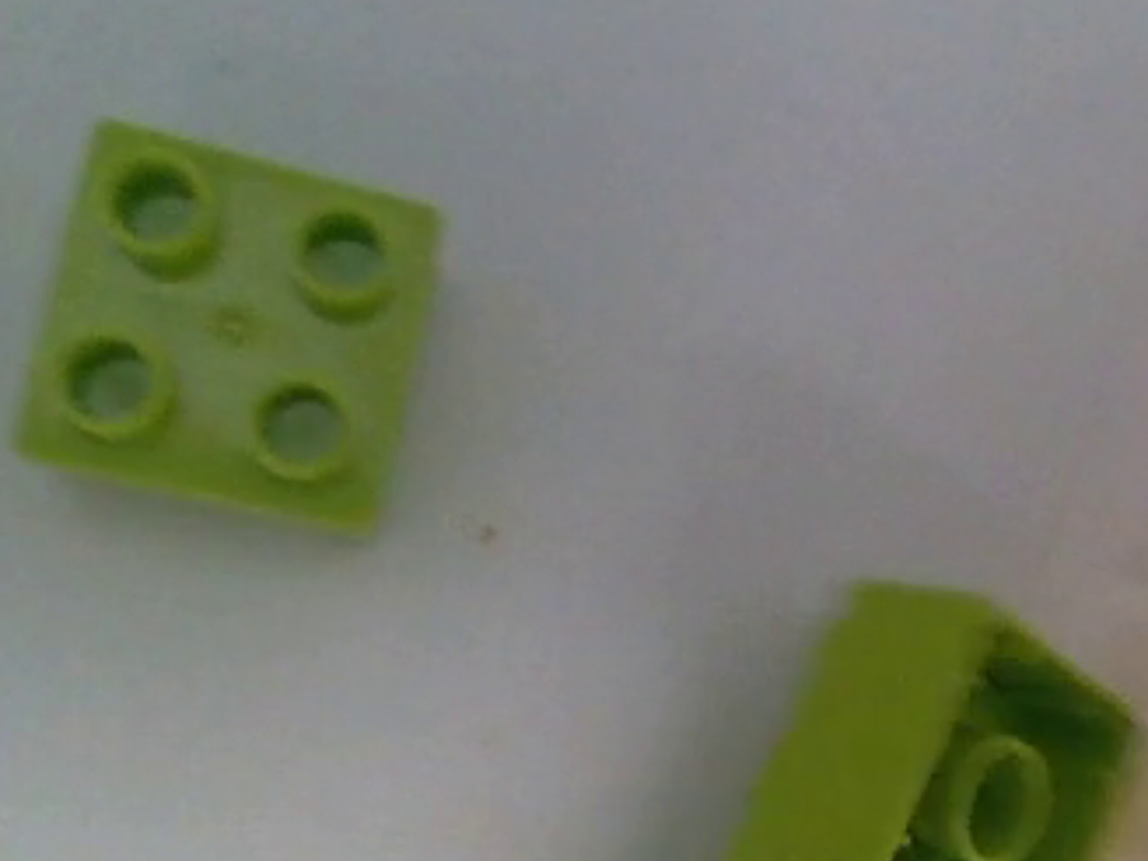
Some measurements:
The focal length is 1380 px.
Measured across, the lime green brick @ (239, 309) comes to 3 cm.
